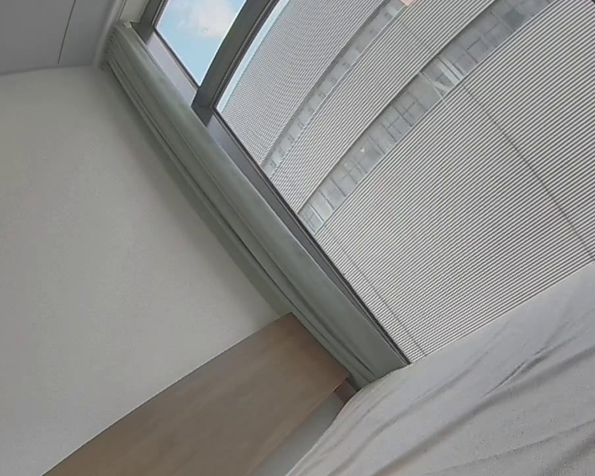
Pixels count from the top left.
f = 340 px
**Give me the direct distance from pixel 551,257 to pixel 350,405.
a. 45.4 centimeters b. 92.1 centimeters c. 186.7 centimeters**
b

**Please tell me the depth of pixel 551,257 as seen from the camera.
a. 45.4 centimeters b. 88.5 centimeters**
b

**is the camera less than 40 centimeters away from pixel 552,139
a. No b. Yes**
a

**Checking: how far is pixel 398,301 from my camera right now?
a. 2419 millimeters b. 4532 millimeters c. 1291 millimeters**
c

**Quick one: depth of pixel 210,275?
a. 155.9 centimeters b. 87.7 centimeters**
a

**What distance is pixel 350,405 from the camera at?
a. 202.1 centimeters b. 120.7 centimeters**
b

